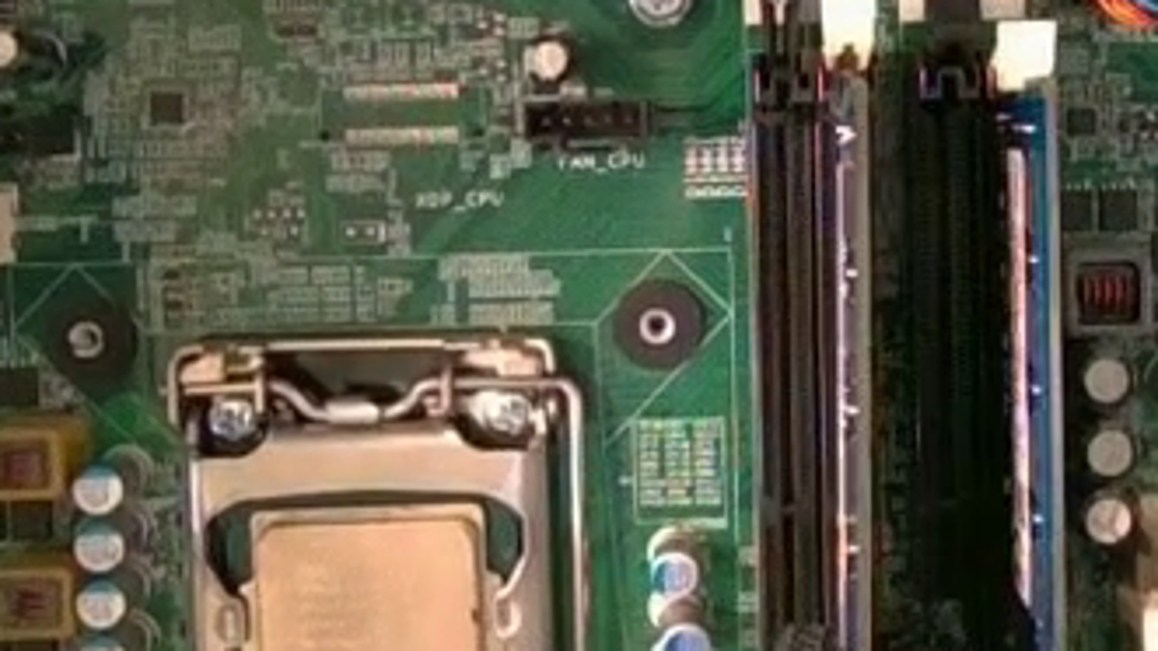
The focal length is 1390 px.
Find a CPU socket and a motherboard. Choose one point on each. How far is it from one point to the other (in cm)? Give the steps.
CPU socket: pixel (372, 526), depth ≈ 18.0 cm
Motherboard: pixel (271, 404), depth ≈ 18.2 cm
Offset in the image plane ≈ 2.1 cm
Depth offset = 18.2 - 18.0 = 0.2 cm
Straight-line distance = √(offset in the image plane² + depth offset²) = √(2.1² + 0.2²) = 2.1 cm
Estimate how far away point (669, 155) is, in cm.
18.4
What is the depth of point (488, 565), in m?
0.18
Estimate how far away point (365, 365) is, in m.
0.18
